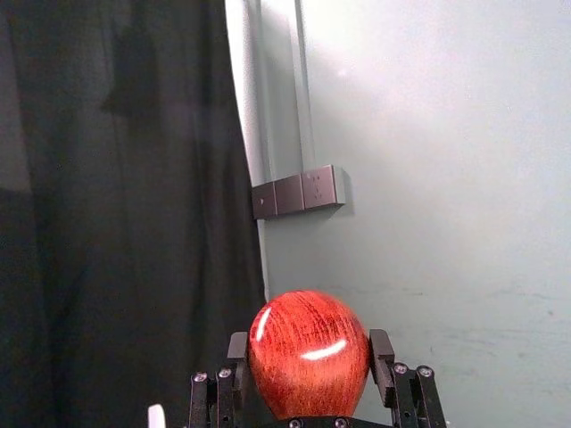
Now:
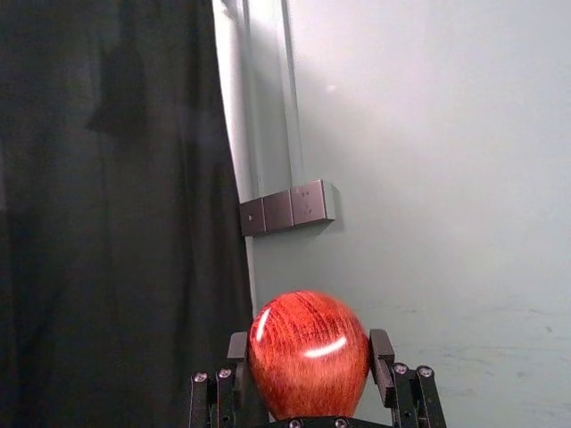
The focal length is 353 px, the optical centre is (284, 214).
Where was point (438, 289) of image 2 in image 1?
[444, 273]
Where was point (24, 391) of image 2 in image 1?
[55, 363]
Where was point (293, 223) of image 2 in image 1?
[303, 207]
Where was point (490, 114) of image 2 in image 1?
[501, 101]
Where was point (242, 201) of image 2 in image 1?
[254, 184]
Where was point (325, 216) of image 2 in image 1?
[335, 200]
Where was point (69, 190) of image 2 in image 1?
[88, 175]
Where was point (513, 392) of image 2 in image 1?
[513, 372]
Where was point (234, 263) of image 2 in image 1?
[246, 245]
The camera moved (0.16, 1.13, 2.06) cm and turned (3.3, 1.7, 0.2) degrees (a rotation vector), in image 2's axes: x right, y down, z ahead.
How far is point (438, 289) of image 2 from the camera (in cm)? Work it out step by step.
Match in image 1: (444, 273)
Lens distortion: small
Without the rotation = (444, 273) rotated by (-3.3, -1.7, -0.2) degrees = (433, 293)
Shift in x = 433 - 438 = -5 px, too small to triangulate
Estimated depth ≈ 63.3 cm
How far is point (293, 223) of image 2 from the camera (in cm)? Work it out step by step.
Match in image 1: (303, 207)
Lens distortion: small
Without the rotation = (303, 207) rotated by (-3.3, -1.7, -0.2) degrees = (293, 227)
Shift in y = 227 - 223 = 4 px, too small to triangulate
Estimated depth ≈ 80.2 cm
